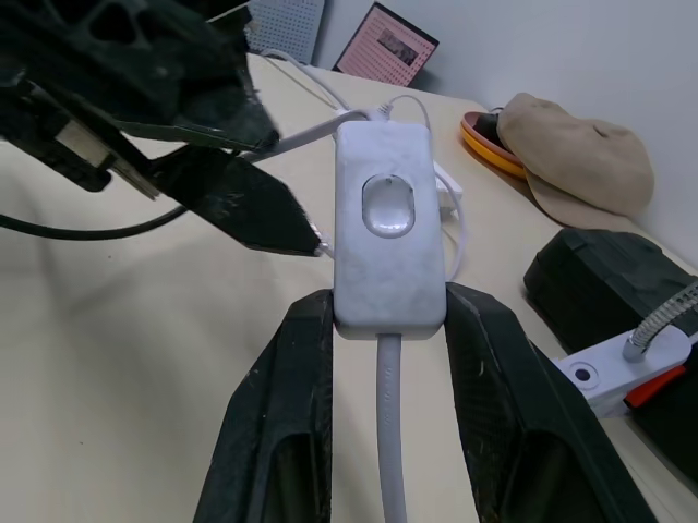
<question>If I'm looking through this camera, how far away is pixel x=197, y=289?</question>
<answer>9.9 inches.</answer>
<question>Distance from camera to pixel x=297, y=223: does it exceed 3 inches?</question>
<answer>Yes.</answer>
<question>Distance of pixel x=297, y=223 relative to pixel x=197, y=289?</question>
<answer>5.4 inches.</answer>
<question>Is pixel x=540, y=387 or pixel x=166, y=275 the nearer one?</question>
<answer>Pixel x=540, y=387.</answer>
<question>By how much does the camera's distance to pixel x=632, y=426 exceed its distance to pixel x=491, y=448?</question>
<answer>8.8 inches.</answer>
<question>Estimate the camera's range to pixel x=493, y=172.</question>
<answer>23.2 inches.</answer>
